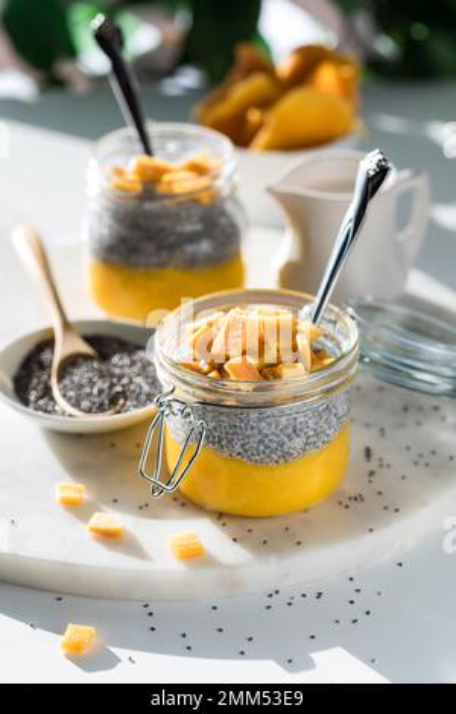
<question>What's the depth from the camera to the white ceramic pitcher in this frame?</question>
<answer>37.8 inches</answer>
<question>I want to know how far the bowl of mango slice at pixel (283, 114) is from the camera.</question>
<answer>43.3 inches</answer>
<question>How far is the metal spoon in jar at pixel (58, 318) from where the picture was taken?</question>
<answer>37.3 inches</answer>
